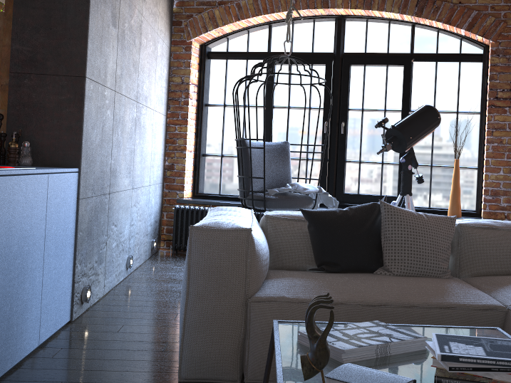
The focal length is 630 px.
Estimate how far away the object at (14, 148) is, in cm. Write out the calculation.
Endpoints: (15, 131), (11, 166)
True span ≈ 17.9 cm
Span in pixels = √((15 − 11)² + (166 − 131)²) = 35 px
Depth = focal length × true span ÷ span in pixels = 630 × 17.9 ÷ 35 = 322.2 cm
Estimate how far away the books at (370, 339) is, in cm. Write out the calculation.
Endpoints: (298, 343), (425, 336)
True span ≈ 36.9 cm
Span in pixels = √((425 − 298)² + (343 − 336)²) = 127 px
Depth = focal length × true span ÷ span in pixels = 630 × 36.9 ÷ 127 = 183.0 cm
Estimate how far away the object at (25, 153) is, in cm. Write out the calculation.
Endpoints: (25, 140), (25, 166)
True span ≈ 13.6 cm
Span in pixels = 166 − 140 = 26 px
Depth = focal length × true span ÷ span in pixels = 630 × 13.6 ÷ 26 = 329.5 cm
